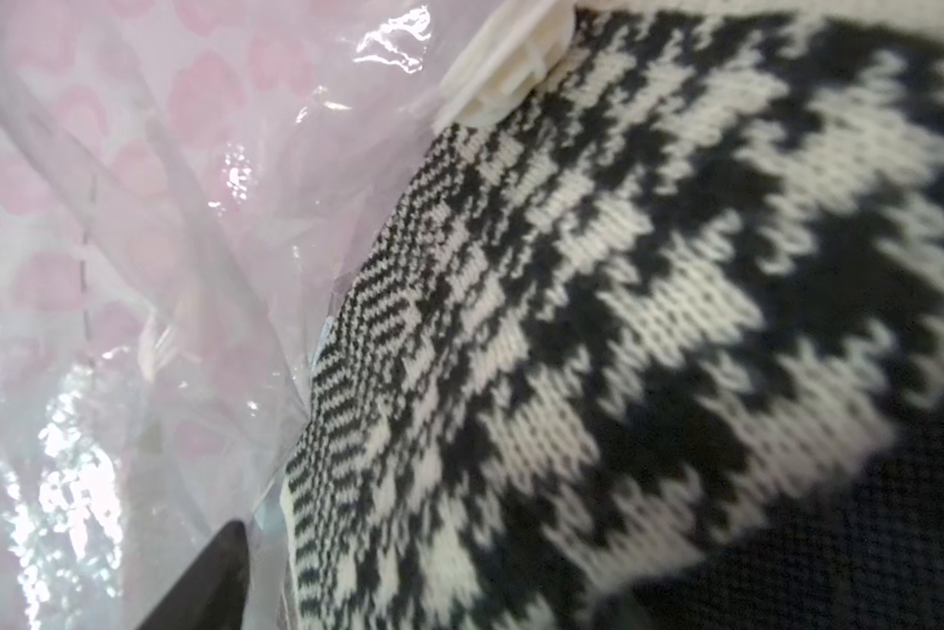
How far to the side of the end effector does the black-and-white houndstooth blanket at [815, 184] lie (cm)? 5.2 to the right
